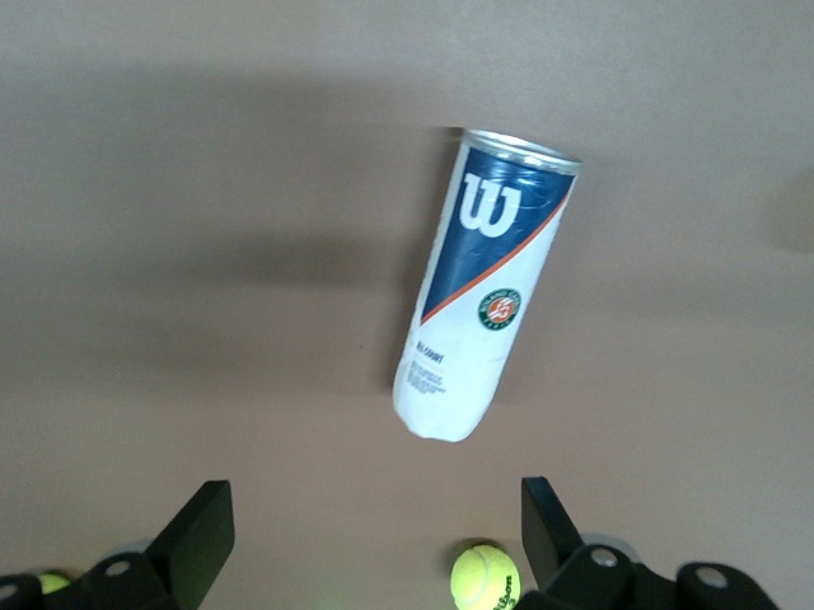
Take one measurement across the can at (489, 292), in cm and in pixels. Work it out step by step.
Actual size ≈ 6.9 cm
Edge pixels: (425, 274), (527, 304)
Size in the image = √((527 - 425)² + (304 - 274)²) = 106 px
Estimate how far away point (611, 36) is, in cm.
30.0
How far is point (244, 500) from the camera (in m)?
0.476
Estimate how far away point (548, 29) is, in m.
0.299
